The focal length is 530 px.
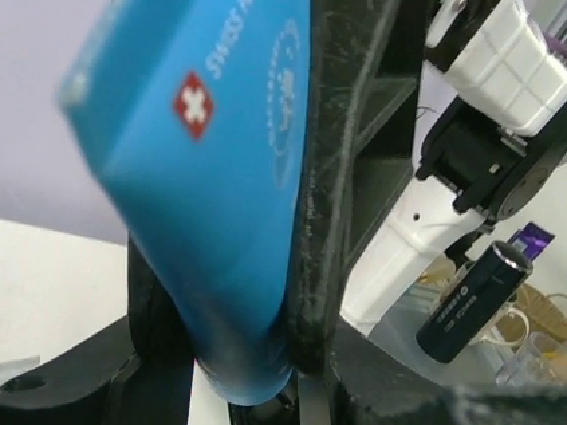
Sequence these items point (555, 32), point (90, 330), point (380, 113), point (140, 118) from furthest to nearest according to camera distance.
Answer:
point (555, 32) → point (90, 330) → point (380, 113) → point (140, 118)

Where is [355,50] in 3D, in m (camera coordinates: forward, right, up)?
(0.088, 0.012, 0.027)

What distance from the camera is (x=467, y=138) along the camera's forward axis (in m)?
0.460

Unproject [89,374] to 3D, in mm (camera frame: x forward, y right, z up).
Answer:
(75, -28, -24)

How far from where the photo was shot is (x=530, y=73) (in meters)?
0.361

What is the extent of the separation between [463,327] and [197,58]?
82.2 centimetres

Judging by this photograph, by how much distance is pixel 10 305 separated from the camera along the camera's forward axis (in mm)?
568

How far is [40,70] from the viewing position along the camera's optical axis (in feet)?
2.003

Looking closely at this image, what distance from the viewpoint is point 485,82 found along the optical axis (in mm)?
341

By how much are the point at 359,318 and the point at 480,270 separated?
35.0cm

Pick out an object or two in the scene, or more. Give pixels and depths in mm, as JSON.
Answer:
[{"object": "tube", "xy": [211, 140], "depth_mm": 56}]

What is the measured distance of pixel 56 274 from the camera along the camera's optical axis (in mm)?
635

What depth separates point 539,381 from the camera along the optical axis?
29.58 inches

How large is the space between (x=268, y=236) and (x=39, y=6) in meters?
0.612

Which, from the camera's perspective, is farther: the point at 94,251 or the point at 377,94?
the point at 94,251

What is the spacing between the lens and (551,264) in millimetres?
2447

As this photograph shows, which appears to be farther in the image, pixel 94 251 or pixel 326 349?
pixel 94 251
